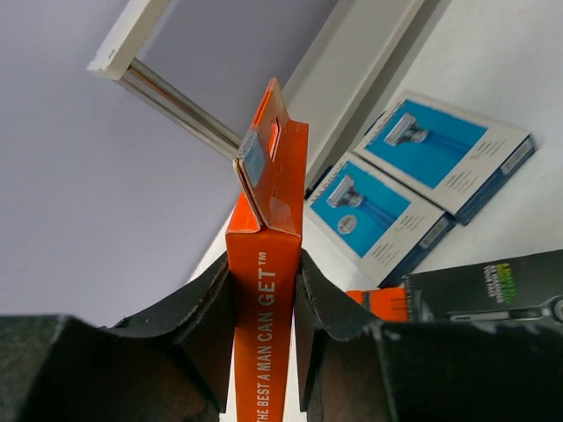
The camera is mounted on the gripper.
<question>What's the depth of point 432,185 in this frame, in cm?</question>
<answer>approx. 39.8 centimeters</answer>
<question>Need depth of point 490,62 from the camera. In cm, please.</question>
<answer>approx. 45.2 centimeters</answer>
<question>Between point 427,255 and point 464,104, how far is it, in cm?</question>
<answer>approx. 21.3 centimeters</answer>
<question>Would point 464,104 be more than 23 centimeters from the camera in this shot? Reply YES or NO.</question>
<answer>YES</answer>
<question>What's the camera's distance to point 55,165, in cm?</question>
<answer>approx. 52.9 centimeters</answer>
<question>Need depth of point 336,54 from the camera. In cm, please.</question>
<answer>approx. 59.2 centimeters</answer>
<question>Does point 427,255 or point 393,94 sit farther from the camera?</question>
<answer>point 393,94</answer>
